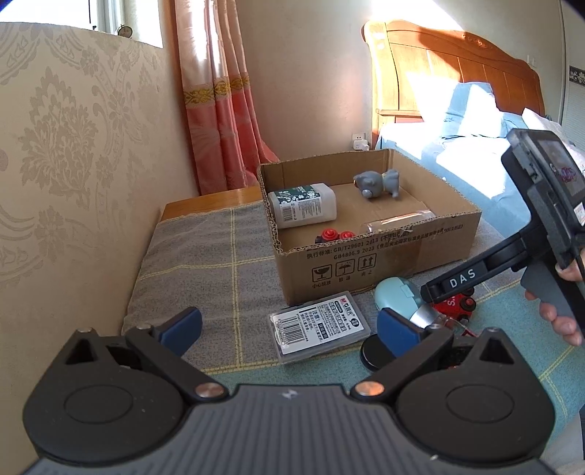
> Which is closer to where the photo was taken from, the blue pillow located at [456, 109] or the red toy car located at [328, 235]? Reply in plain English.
I'd say the red toy car.
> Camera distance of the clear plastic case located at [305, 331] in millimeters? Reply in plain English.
I'd estimate 244 mm.
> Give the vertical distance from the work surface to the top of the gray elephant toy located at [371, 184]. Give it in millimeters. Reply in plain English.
It reaches 55 mm.
